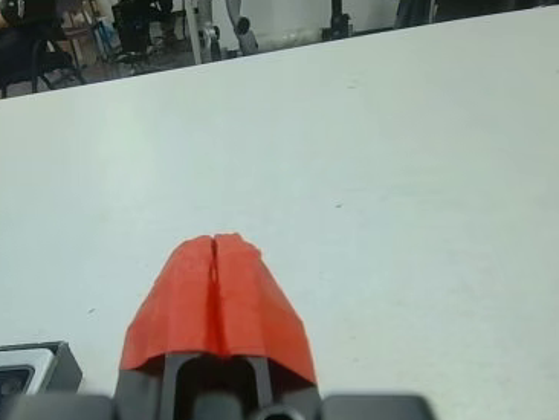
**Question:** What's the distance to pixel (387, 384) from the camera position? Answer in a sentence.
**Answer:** Along the camera's viewing axis, pixel (387, 384) is 16.0 centimetres out.

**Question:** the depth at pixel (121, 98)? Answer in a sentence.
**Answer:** Looking through the camera, pixel (121, 98) is about 56.8 centimetres away.

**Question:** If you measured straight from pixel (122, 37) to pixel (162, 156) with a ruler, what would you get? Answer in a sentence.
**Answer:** The distance from pixel (122, 37) to pixel (162, 156) is 330.7 centimetres.

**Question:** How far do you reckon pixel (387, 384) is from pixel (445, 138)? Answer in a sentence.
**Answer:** In the real scene, pixel (387, 384) and pixel (445, 138) are separated by 22.0 centimetres, point to point.

